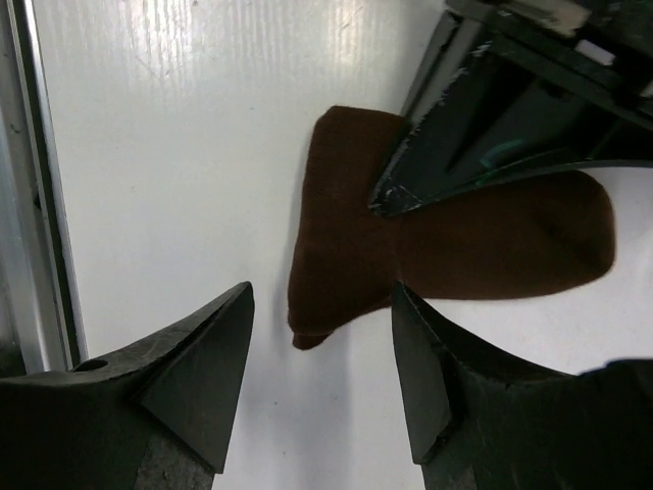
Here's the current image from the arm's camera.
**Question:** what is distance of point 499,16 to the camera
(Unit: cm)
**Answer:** 11.4

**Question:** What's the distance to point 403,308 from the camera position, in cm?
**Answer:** 12.3

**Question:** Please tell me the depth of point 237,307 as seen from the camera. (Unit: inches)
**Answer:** 5.0

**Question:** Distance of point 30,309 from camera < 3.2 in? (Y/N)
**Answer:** N.

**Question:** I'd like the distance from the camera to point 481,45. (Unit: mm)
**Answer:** 120

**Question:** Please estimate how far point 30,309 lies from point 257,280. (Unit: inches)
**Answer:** 4.0

